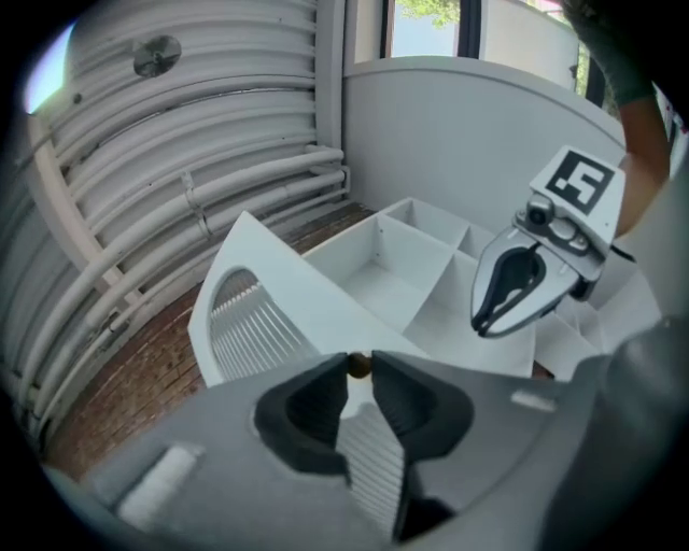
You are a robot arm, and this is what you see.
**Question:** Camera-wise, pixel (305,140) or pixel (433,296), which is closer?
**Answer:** Pixel (433,296).

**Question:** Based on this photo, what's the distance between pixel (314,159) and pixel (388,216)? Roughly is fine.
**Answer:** 638 mm.

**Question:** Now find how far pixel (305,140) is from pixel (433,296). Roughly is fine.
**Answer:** 1439 mm.

